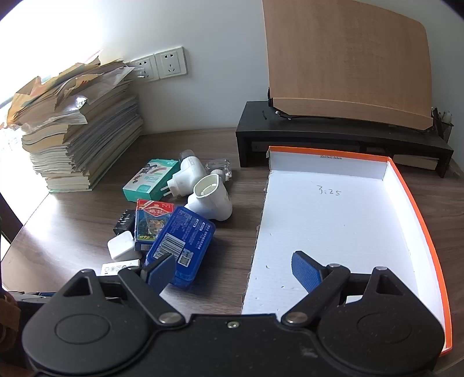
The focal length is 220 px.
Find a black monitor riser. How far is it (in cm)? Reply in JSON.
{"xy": [342, 136], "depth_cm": 33.9}
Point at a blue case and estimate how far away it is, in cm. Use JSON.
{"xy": [180, 244], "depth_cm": 24.1}
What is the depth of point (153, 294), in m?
0.069
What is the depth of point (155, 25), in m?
0.412
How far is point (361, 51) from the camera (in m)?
0.295
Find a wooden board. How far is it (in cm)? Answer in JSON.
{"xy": [348, 64], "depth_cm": 31.8}
